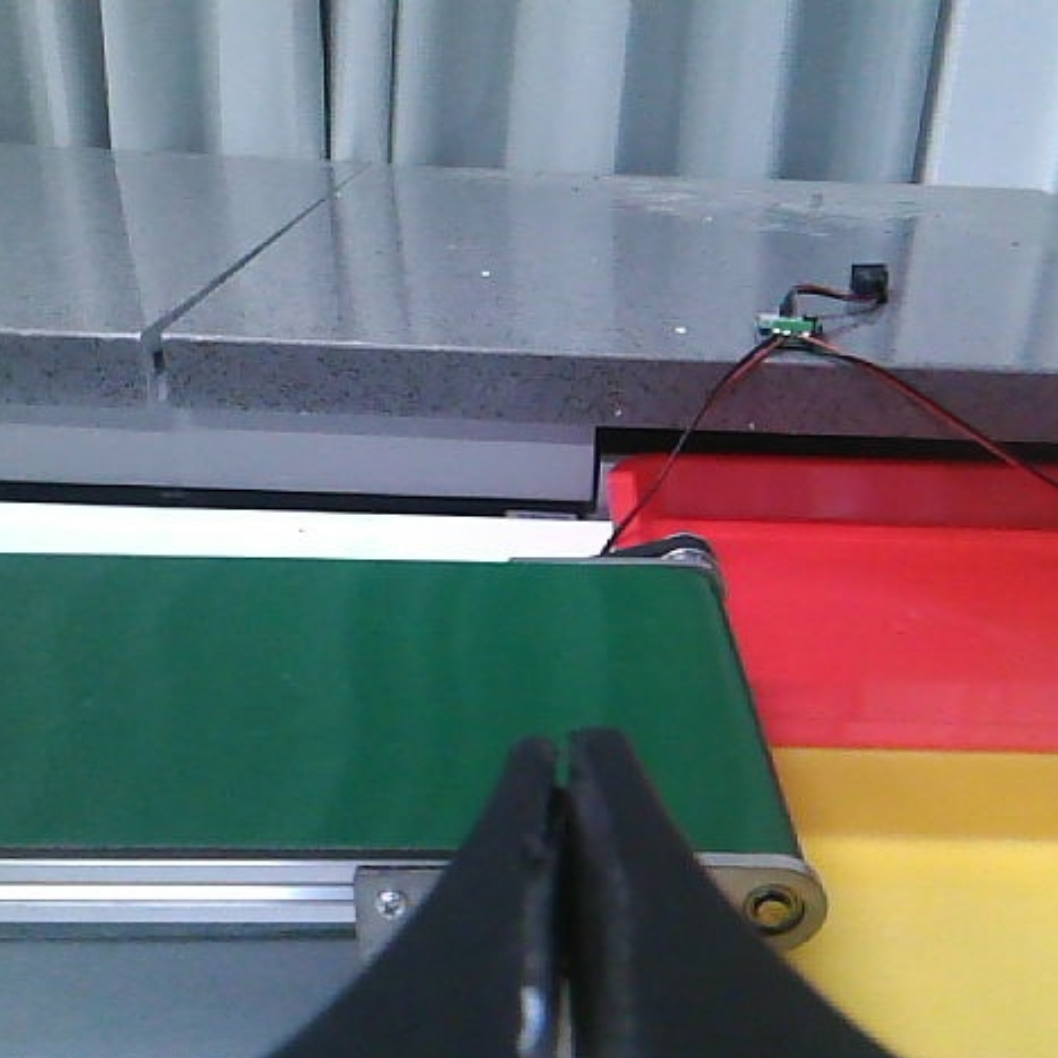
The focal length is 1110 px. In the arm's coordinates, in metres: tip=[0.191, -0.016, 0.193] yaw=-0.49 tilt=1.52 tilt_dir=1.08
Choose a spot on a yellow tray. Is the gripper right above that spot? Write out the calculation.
Yellow tray: pixel (1052, 918)
Spot straight below the gripper: below the image
Gap right in the image: about 0.146 m
Gap up in the image: about 0.177 m
Image right, in the arm's axes = (cos(yaw), sin(yaw)) = (cos(-0.49), sin(-0.49)) = (0.882, -0.471)
Image up, in the arm's axes = (-sin(yaw), cos(yaw)) = (0.471, 0.882)
Move = gap right * image right + gap up * image up = 0.146 * (0.882, -0.471) + 0.177 * (0.471, 0.882) = (0.212, 0.087) m
Target = tip + move = (0.191, -0.016) + (0.212, 0.087) = (0.403, 0.071) m
Distance to move = sqrt(0.212^2 + 0.087^2) = 0.229 m
Lined up (within 0.02 m)? 0.229 >= 0.02, so no
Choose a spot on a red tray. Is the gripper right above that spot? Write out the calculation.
Red tray: pixel (920, 606)
Spot straight below the gripper: below the image
Gap right in the image: about 0.160 m
Gap up in the image: about 0.367 m
Image right, in the arm's axes = (cos(yaw), sin(yaw)) = (cos(-0.49), sin(-0.49)) = (0.882, -0.471)
Image up, in the arm's axes = (-sin(yaw), cos(yaw)) = (0.471, 0.882)
Move = gap right * image right + gap up * image up = 0.160 * (0.882, -0.471) + 0.367 * (0.471, 0.882) = (0.314, 0.248) m
Target = tip + move = (0.191, -0.016) + (0.314, 0.248) = (0.505, 0.232) m
Distance to move = sqrt(0.314^2 + 0.248^2) = 0.400 m
Lined up (within 0.02 m)? 0.400 >= 0.02, so no
